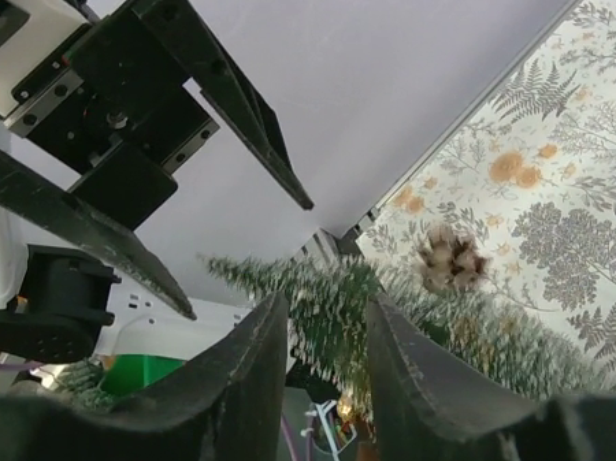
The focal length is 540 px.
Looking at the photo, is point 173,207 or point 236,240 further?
point 236,240

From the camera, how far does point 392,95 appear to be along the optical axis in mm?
806

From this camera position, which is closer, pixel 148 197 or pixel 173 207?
pixel 148 197

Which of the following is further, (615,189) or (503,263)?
(503,263)

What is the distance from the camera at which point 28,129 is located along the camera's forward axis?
10.08 inches

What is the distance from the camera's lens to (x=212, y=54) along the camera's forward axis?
0.829ft

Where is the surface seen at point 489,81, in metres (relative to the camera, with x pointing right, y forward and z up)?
(0.273, 0.797, 0.225)

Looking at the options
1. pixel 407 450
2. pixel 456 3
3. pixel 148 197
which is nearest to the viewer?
pixel 407 450

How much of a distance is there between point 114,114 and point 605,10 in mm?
662

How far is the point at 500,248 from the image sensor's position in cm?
62.2

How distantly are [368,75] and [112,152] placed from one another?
1.860ft

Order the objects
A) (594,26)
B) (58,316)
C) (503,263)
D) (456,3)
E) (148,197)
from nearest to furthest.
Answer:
(148,197), (58,316), (503,263), (594,26), (456,3)

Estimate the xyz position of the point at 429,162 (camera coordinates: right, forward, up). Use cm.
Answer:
(17.9, 78.7, 10.1)

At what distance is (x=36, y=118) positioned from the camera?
25.6cm

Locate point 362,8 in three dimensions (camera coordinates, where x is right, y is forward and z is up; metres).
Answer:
(0.073, 0.723, 0.300)

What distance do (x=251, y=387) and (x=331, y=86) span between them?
73.0 centimetres

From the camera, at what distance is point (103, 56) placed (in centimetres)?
24.9

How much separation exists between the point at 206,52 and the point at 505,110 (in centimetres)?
57.1

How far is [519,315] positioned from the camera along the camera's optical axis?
1.849 feet

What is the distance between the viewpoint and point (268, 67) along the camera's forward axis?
73.6 cm

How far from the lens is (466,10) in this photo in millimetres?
760

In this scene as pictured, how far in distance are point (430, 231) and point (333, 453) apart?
0.312m

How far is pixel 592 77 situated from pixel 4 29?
2.084ft
